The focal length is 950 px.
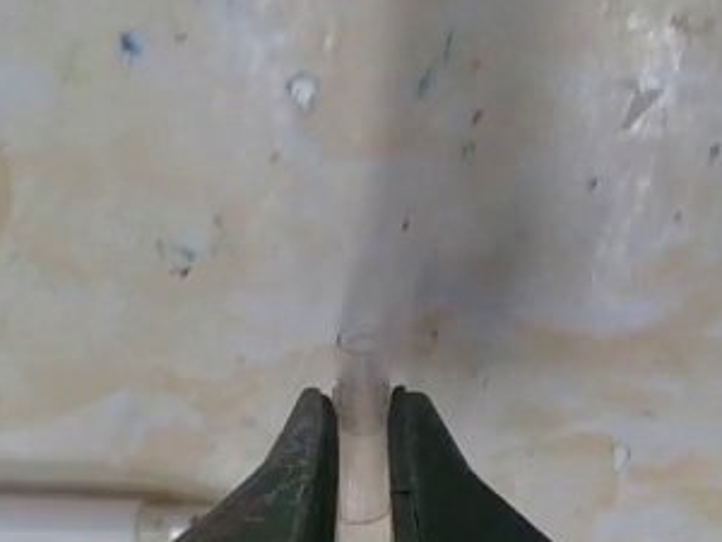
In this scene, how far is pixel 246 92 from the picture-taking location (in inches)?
5.49

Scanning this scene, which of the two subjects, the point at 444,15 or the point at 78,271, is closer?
the point at 444,15

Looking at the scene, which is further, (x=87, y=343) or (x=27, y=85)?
(x=87, y=343)

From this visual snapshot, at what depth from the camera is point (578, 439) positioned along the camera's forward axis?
0.165m

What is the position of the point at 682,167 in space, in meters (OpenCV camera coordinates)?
(0.047, -0.015, 0.137)

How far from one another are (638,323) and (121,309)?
0.086 metres

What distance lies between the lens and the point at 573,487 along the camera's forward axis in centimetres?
17.1

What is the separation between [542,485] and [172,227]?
0.081m

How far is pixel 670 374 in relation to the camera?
0.156 meters

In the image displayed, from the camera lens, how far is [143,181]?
0.149 m

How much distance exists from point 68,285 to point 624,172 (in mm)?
93

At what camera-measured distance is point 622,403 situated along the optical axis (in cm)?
16.0

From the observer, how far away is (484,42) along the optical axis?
0.131 metres

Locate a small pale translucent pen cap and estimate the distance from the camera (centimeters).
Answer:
(359, 364), 16.2 centimeters

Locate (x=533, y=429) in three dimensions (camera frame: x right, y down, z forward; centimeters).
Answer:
(3.0, 2.8, 16.5)

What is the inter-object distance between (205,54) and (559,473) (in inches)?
3.74

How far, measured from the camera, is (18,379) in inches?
6.82
